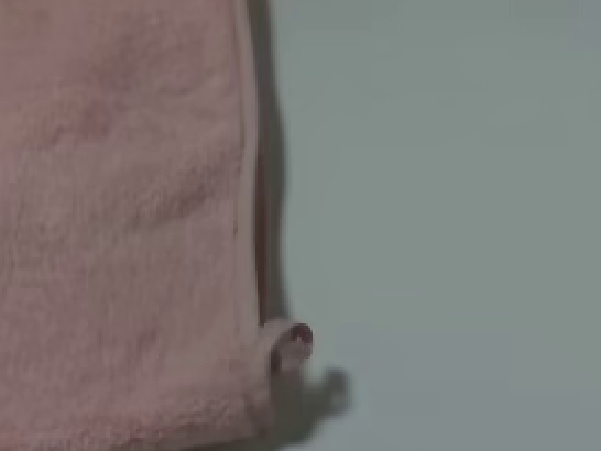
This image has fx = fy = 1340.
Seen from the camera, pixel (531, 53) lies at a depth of 21.4 inches.
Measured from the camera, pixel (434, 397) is 17.2 inches away.
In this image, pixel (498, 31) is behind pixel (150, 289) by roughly 3.5 inches.
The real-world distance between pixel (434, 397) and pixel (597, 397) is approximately 2.1 inches.
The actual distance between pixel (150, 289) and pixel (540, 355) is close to 5.3 inches.
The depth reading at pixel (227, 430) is 16.6 inches.
